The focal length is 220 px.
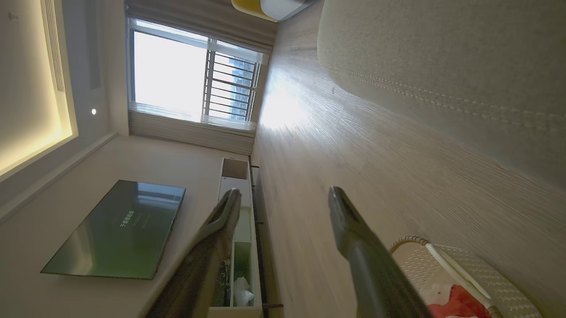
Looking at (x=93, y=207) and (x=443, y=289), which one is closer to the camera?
(x=443, y=289)

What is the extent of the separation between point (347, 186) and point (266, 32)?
3107 mm

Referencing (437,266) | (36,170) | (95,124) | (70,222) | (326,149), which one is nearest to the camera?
(437,266)

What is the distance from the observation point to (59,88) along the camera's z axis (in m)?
2.40

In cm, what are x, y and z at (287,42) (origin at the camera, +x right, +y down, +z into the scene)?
(5.5, -123.8, 230.6)

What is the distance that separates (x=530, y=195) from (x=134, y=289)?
6.667 feet

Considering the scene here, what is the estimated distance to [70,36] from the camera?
247.4 cm

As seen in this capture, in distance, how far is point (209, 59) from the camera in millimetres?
3393

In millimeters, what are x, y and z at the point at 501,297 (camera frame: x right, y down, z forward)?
(314, 198, 297)

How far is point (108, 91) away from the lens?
3.15 meters

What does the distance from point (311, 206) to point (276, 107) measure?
1512 millimetres

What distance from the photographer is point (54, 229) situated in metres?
1.76

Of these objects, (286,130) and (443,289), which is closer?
(443,289)

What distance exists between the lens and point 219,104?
3687mm

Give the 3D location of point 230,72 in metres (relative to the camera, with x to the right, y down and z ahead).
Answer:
(-0.833, -1.394, 3.522)

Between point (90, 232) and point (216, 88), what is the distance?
8.500 feet

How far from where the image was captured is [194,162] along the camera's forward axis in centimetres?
322.8

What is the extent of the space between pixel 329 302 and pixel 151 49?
12.685ft

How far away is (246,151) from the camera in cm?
385.4

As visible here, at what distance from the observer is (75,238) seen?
5.388ft

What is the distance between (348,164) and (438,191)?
1.313 ft

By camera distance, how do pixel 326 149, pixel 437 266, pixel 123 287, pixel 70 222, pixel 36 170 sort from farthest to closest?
pixel 36 170 → pixel 70 222 → pixel 123 287 → pixel 326 149 → pixel 437 266

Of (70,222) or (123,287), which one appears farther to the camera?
(70,222)
